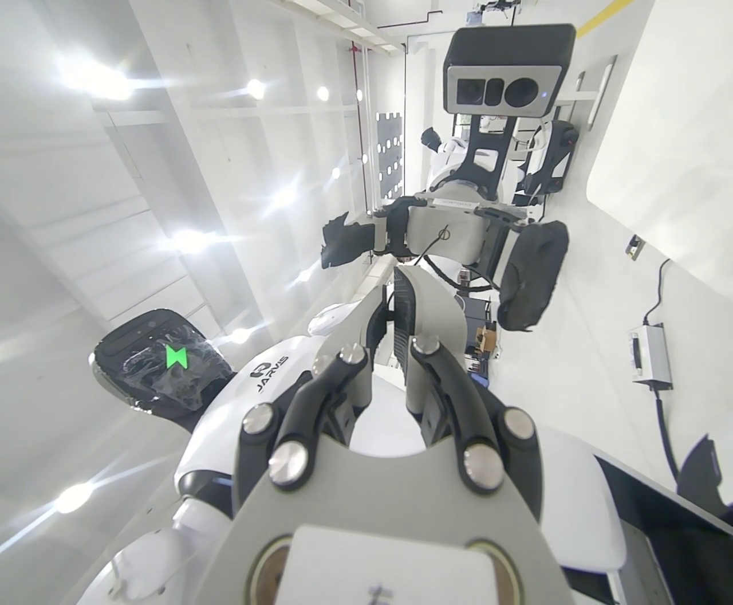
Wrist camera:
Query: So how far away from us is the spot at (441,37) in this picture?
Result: 5.43 m
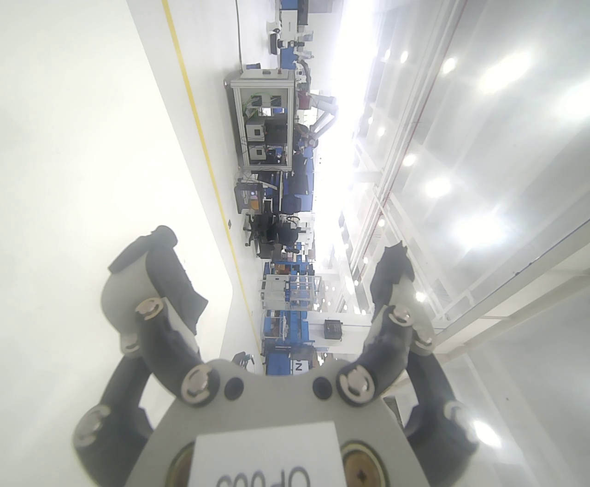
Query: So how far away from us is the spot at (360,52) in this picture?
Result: 5.71 m
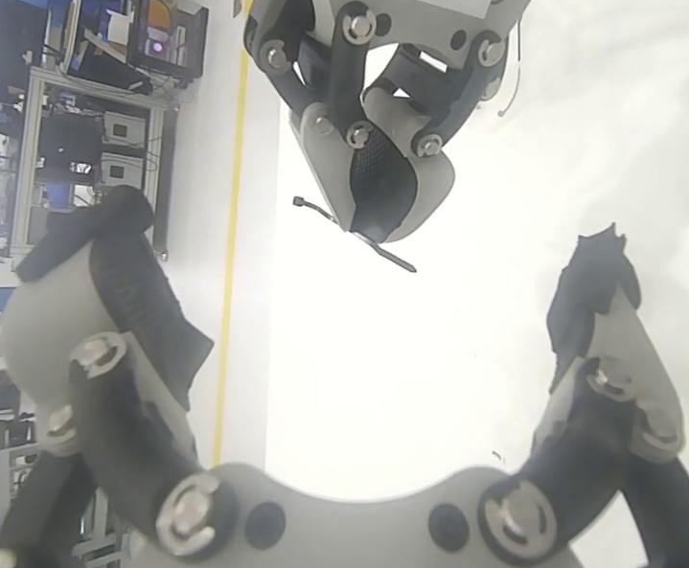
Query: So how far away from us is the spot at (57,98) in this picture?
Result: 2.88 m
